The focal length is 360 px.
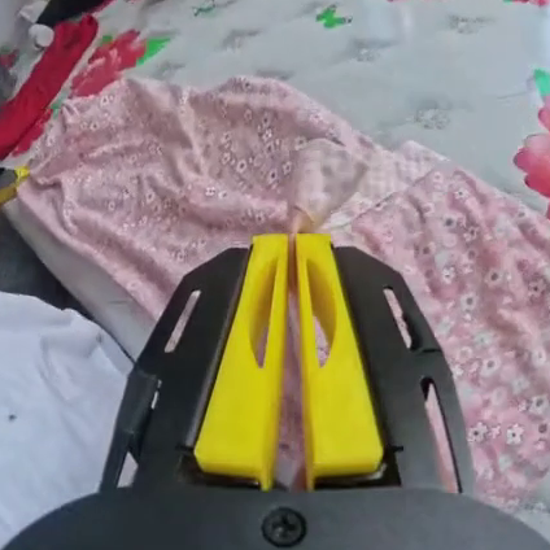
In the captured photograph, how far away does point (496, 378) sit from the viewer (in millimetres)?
210

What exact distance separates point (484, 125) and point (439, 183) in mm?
77

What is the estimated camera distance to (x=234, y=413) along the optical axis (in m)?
0.069

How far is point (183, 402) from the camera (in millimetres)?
70

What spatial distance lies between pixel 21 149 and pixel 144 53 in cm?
30.9

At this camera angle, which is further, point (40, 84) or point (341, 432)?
point (40, 84)

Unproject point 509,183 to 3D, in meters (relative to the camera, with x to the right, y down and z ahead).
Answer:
(0.181, -0.068, 0.243)

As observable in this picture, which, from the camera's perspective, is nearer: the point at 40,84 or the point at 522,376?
the point at 522,376

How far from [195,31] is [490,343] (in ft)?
1.767

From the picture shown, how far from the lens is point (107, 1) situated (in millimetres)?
648

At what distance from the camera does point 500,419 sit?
202 mm

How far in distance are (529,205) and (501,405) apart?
14.6cm

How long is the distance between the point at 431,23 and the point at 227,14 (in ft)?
0.965

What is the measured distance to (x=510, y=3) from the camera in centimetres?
28.1

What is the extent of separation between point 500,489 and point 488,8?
447 millimetres

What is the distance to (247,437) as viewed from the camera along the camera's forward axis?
0.214 ft

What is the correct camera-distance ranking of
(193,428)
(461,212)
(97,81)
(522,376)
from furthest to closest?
(97,81) → (461,212) → (522,376) → (193,428)

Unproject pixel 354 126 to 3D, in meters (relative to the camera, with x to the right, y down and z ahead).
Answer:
(0.073, -0.134, 0.309)

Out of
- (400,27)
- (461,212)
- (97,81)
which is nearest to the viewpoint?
(461,212)

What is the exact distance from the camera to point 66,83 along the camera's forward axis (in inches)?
22.71

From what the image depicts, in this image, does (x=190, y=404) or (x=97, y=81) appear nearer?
(x=190, y=404)

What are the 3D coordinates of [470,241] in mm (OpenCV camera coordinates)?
(137, -22, 236)

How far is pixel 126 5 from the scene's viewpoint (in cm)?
59.2
